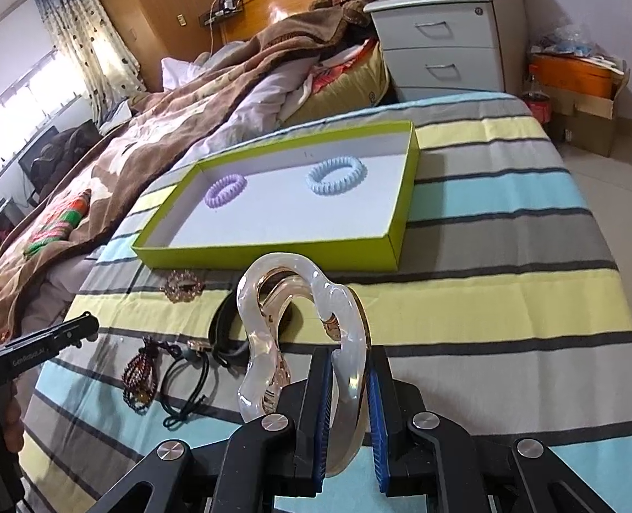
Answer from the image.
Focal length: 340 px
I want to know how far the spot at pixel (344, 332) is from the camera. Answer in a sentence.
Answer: That's 120 mm.
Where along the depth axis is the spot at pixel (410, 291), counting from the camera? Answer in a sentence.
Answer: The camera is 202 mm from the spot at pixel (410, 291).
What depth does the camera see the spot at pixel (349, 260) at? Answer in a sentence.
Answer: It's 222 mm away.
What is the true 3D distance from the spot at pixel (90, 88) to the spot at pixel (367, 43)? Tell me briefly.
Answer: About 2315 mm, straight-line.
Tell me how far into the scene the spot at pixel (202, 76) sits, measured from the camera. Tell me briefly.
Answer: 1385 mm or so.
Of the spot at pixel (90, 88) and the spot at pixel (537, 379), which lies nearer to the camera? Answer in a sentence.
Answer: The nearer one is the spot at pixel (537, 379).
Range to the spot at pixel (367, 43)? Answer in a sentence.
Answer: The depth is 969 mm.
